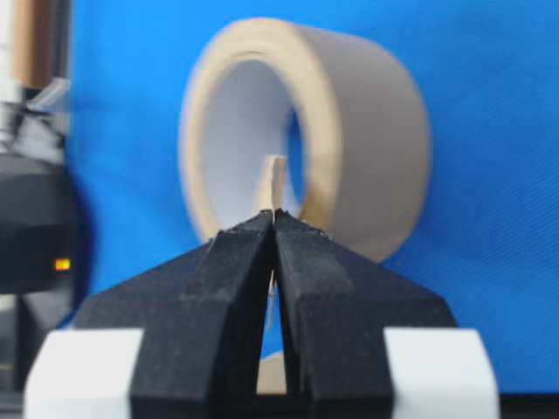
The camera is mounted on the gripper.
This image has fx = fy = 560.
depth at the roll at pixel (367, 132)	18.0 cm.
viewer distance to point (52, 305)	53.4 cm.
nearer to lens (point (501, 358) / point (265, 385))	Point (501, 358).
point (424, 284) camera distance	20.7 cm.
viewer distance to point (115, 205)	43.9 cm.
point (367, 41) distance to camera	21.7 cm.
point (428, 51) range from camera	20.4 cm.
